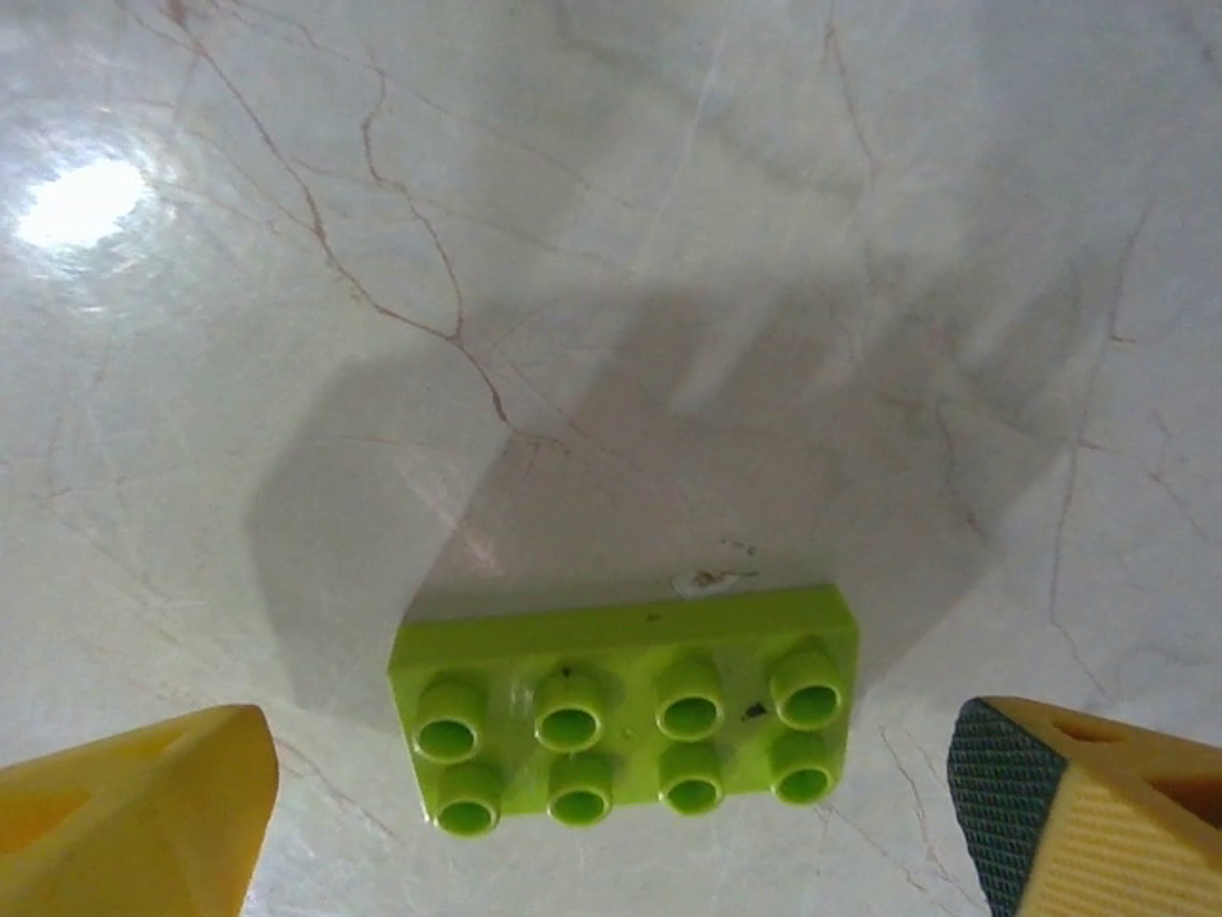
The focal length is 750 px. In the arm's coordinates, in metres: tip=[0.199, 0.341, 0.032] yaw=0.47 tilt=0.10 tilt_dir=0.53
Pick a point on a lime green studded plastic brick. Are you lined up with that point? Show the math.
Lime green studded plastic brick: pixel (621, 711)
Spot straight below the gripper: (607, 698)
Error right in the image ~ 0.001 m
Error up in the image ~ -0.004 m
Image right, in the arm's axes = (cos(yaw), sin(yaw)) = (cos(0.47), sin(0.47)) = (0.892, 0.453)
Image up, in the arm's axes = (-sin(yaw), cos(yaw)) = (-0.453, 0.892)
Move = error right * image right + error up * image up = 0.001 * (0.892, 0.453) + (-0.004) * (-0.453, 0.892) = (0.003, -0.003) m
New position = tip + move = (0.199, 0.341) + (0.003, -0.003) = (0.202, 0.338) m
Distance to move = sqrt(0.003**2 + (-0.003)**2) = 0.004 m
Lined up (within 0.02 m)? 0.004 < 0.02, so yes
